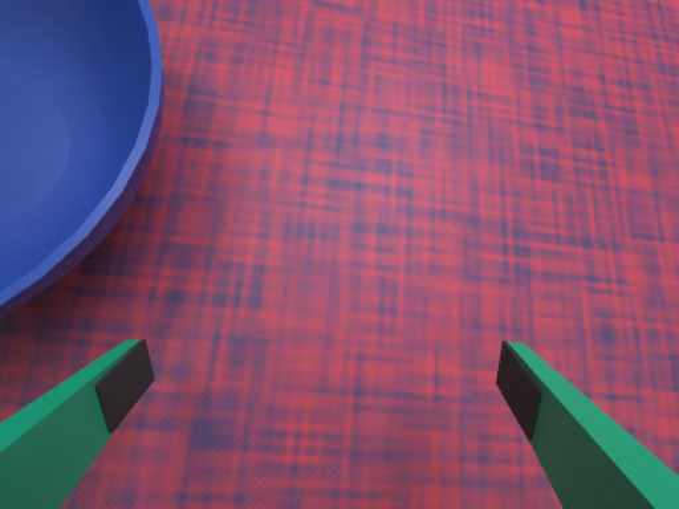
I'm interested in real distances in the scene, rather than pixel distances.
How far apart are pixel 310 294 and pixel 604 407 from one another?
0.13 metres

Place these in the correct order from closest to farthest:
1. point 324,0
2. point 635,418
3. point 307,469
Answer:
point 307,469, point 635,418, point 324,0

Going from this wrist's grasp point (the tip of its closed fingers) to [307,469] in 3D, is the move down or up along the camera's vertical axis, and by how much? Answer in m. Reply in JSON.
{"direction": "down", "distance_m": 0.047}

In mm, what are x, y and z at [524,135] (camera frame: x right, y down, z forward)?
(93, -60, 175)

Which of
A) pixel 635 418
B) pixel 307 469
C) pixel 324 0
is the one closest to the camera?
pixel 307 469

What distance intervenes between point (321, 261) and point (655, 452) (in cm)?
16.0

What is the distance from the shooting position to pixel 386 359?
0.459ft

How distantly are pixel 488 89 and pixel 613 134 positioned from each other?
0.07 metres

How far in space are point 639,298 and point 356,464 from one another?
14.9 cm

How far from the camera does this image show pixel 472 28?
188 mm

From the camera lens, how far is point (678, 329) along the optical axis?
160mm

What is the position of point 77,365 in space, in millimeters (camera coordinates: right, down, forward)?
(-95, 40, 126)

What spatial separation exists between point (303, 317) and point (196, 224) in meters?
0.06

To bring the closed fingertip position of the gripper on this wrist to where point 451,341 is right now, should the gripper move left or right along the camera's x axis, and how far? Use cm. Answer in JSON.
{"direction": "right", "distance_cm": 5.2}

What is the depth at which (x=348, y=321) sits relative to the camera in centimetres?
14.2

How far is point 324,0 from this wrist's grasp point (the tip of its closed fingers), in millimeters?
180

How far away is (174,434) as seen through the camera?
124 mm

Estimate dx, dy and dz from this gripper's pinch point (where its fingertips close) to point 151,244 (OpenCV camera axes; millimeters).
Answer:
(-70, -36, 35)

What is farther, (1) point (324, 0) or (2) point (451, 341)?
(1) point (324, 0)

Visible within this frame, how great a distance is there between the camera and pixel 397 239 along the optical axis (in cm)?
15.3

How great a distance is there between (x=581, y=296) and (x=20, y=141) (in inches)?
9.70

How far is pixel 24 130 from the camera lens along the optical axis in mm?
140

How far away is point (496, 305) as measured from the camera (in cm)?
15.2

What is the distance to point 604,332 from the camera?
0.15 m

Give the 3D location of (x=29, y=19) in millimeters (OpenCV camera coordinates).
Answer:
(-127, -96, 142)
